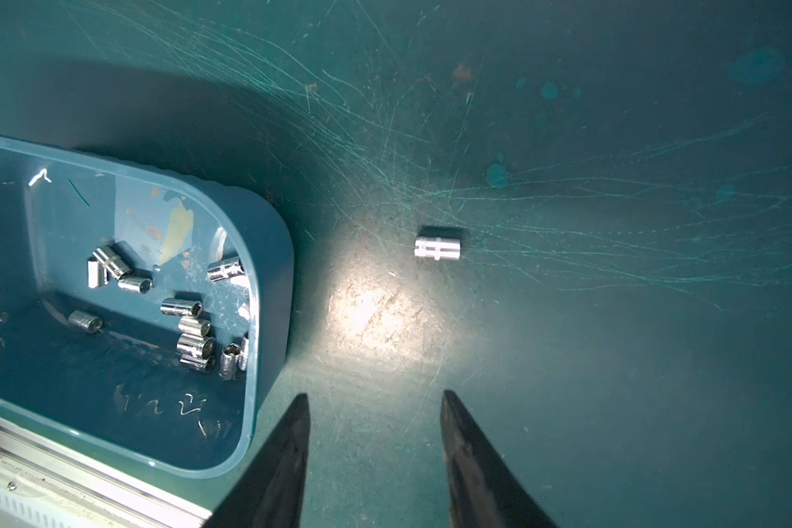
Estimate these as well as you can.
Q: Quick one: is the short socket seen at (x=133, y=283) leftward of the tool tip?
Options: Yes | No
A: Yes
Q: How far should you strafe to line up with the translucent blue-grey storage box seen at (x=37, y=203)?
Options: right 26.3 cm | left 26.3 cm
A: left 26.3 cm
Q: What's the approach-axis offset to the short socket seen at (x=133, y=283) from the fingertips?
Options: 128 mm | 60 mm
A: 128 mm
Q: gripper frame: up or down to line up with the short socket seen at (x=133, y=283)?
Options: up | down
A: down
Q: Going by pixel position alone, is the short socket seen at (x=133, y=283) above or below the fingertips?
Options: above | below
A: above
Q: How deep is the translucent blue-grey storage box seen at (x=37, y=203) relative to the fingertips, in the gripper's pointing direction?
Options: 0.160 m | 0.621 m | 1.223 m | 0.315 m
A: 0.160 m
